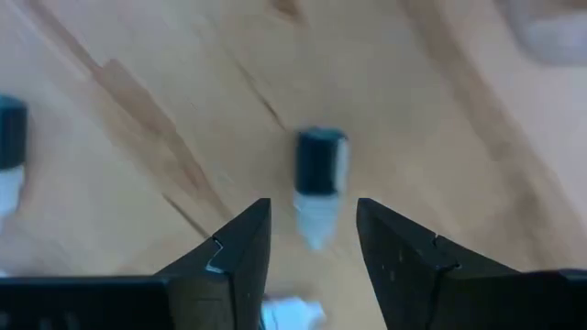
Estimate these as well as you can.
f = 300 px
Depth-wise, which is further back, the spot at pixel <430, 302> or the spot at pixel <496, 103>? the spot at pixel <496, 103>
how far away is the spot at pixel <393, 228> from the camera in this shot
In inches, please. 3.1 in
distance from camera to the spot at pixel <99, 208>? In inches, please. 4.7 in
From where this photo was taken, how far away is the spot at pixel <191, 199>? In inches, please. 4.8 in
